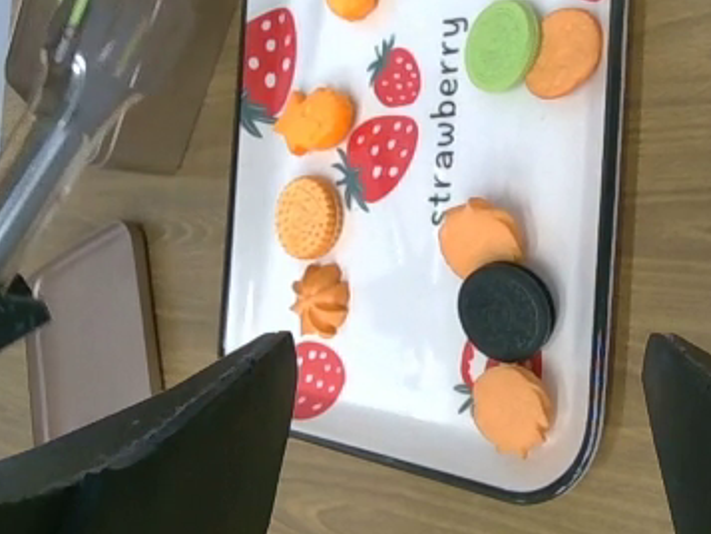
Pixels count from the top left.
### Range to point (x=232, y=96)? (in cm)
Maybe 53.4 centimetres.

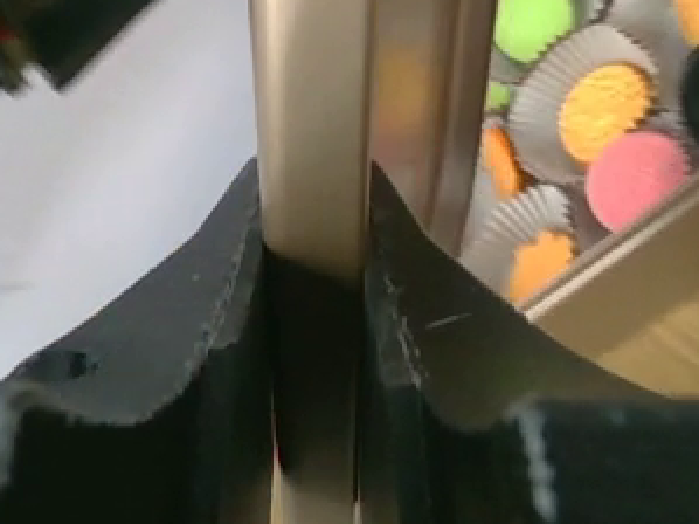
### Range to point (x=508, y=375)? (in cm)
Maybe 7.8 centimetres.

